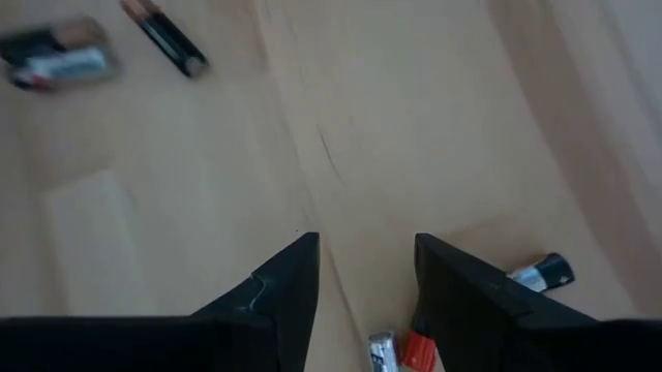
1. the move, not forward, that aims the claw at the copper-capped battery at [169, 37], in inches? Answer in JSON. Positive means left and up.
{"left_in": 3.5, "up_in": 2.6}
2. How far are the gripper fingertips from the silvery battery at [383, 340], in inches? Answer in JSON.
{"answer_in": 2.3}
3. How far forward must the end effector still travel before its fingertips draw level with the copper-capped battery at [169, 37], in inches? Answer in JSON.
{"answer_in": 3.1}
